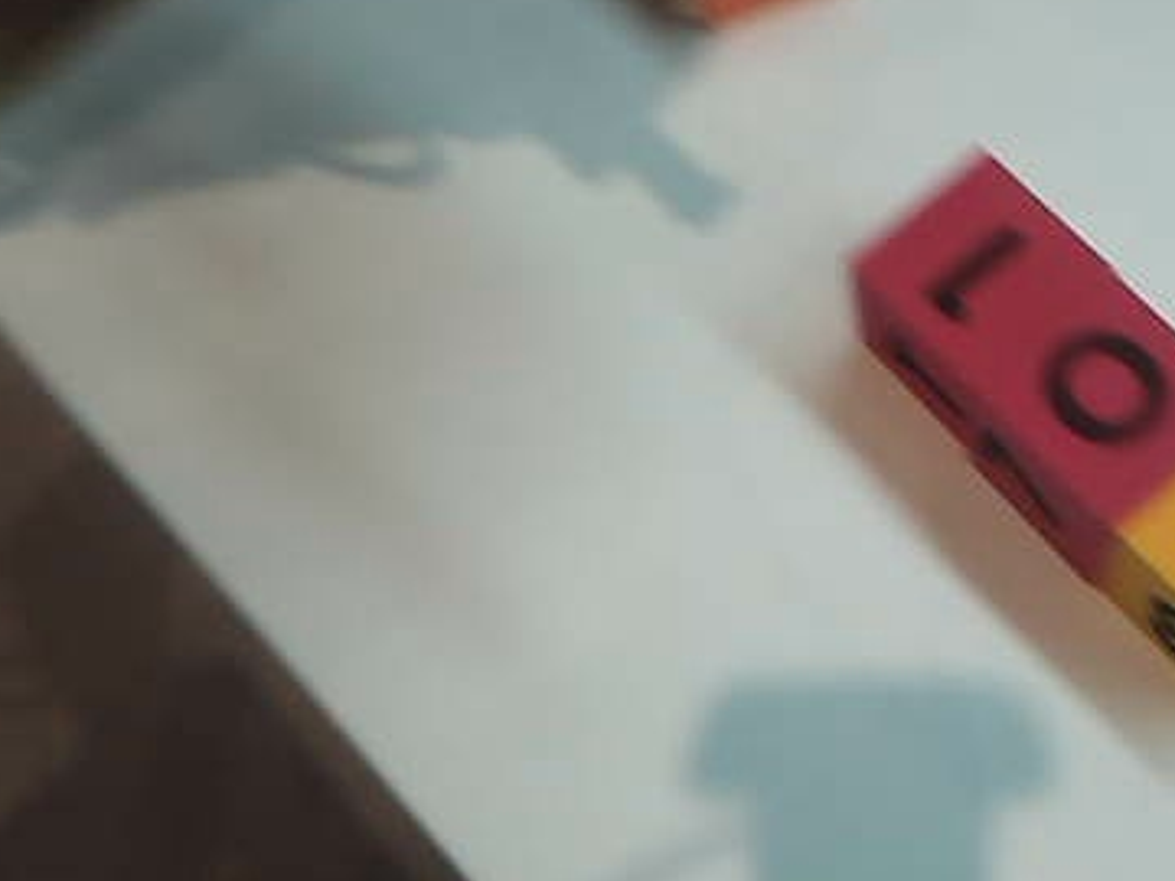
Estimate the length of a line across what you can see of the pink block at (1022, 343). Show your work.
Actual span ≈ 9.3 cm
Edge pixels: (902, 223), (1162, 483)
Apparent span = √((1162 − 902)² + (483 − 223)²) = 368 px
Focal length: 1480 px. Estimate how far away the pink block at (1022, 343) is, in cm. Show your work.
Depth = focal length × actual span ÷ apparent span = 1480 × 9.3 ÷ 368 = 37.4 cm
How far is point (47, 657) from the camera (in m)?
1.268
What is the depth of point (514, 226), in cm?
47.1
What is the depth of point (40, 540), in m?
1.305
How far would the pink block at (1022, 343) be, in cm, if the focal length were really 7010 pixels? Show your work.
Depth = focal length × actual span ÷ apparent span = 7010 × 9.3 ÷ 368 = 177.2 cm
